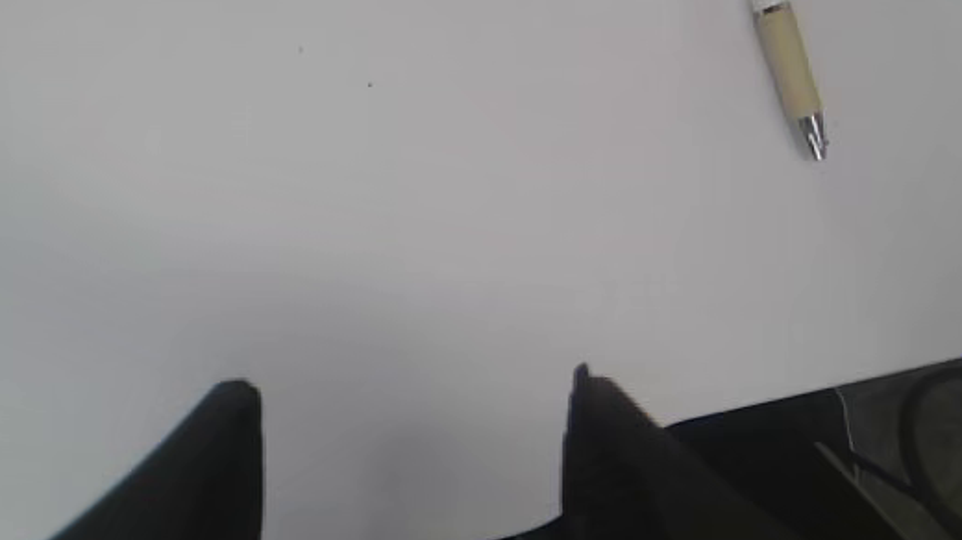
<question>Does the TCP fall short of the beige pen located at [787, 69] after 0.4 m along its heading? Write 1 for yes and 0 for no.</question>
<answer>0</answer>
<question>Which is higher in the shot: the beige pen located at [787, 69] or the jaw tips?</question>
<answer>In the shot, the beige pen located at [787, 69] appears higher than the jaw tips.</answer>
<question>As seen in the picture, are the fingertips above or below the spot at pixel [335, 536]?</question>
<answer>The fingertips appear above the spot at pixel [335, 536] in the picture.</answer>
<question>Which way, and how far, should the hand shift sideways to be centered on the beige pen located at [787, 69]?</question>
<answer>Should be 0.129 m to the right.</answer>
